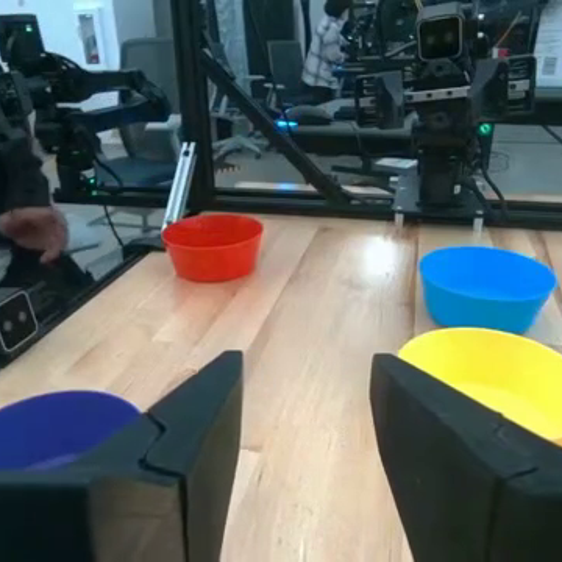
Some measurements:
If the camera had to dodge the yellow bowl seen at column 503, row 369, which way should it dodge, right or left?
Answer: left
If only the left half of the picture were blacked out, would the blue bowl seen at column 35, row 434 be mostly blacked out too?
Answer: yes
